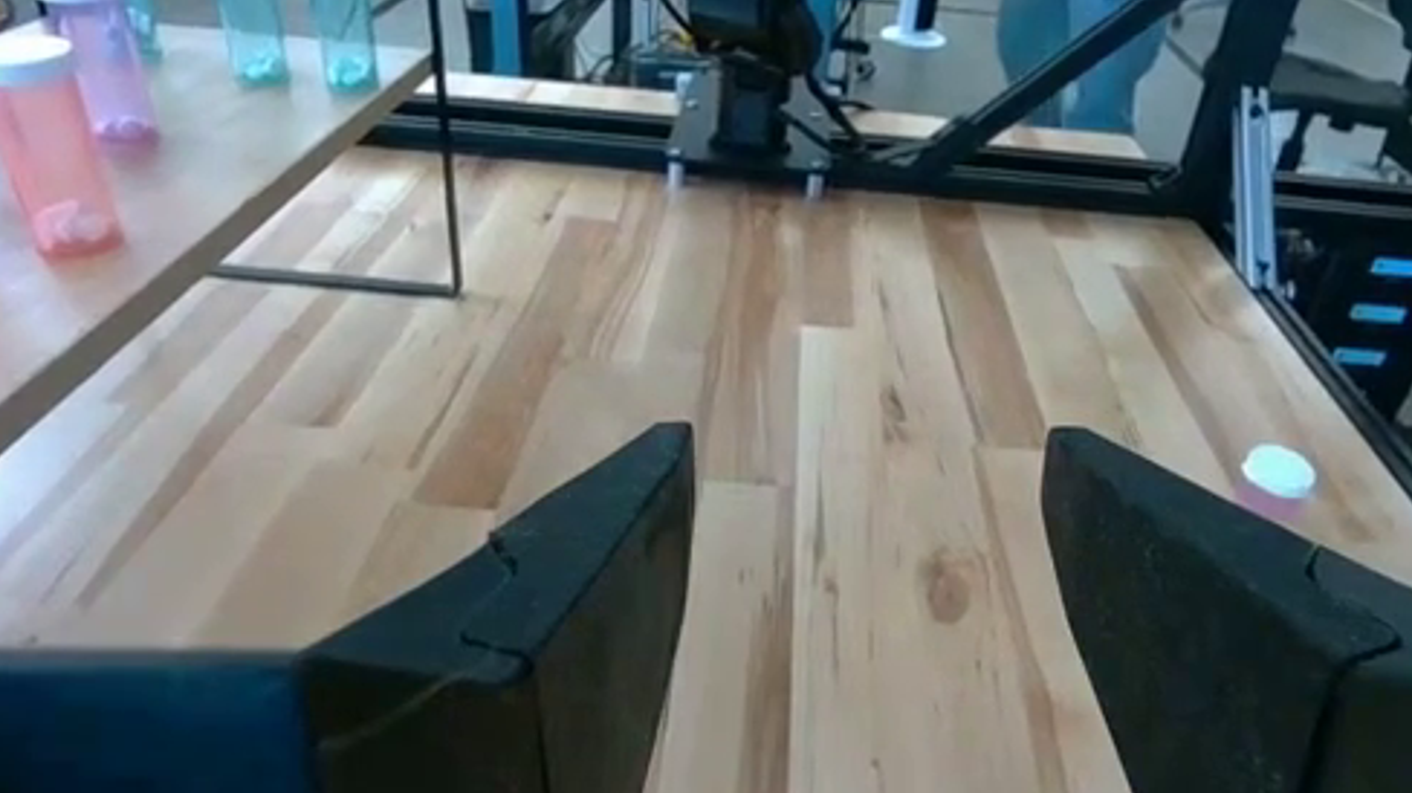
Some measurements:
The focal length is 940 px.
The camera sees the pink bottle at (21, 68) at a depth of 0.264 meters.
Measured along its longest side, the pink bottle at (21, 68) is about 0.066 meters.
